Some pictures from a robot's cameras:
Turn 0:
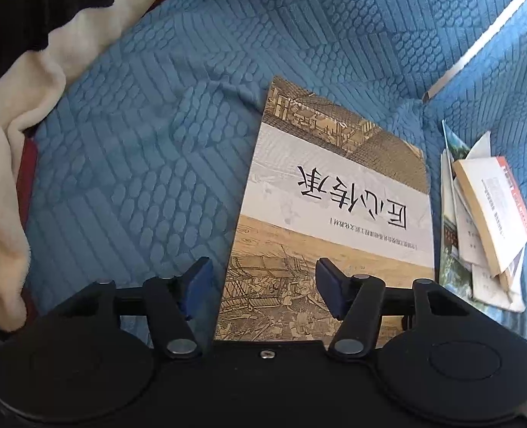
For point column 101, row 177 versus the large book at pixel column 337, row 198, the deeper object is the large book at pixel column 337, row 198.
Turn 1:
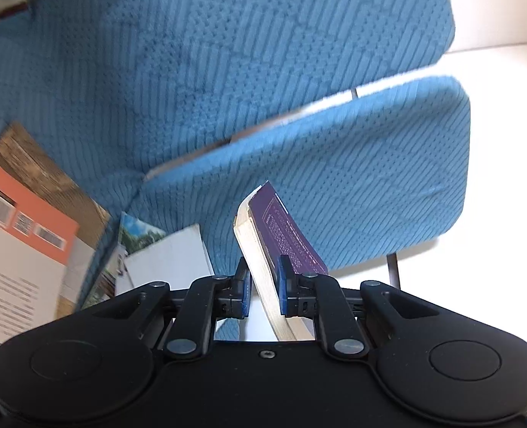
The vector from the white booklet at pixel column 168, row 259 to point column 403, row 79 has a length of 45 centimeters.
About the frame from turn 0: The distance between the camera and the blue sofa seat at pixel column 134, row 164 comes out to 18 centimeters.
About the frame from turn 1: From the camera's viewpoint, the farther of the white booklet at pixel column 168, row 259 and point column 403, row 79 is the white booklet at pixel column 168, row 259.
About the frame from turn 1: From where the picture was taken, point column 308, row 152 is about 38 centimeters away.
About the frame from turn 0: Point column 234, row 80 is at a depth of 23 centimeters.
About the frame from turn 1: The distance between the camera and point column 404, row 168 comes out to 40 centimeters.
